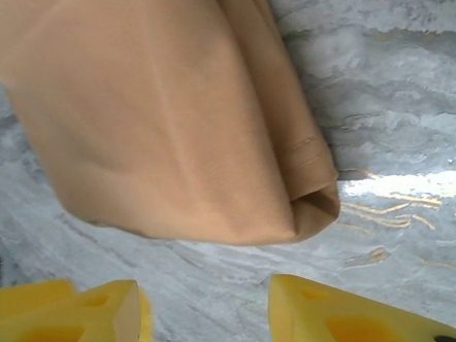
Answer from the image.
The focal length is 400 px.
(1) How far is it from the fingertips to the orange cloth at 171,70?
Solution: 7.6 cm
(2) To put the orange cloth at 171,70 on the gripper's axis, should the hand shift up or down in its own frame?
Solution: up
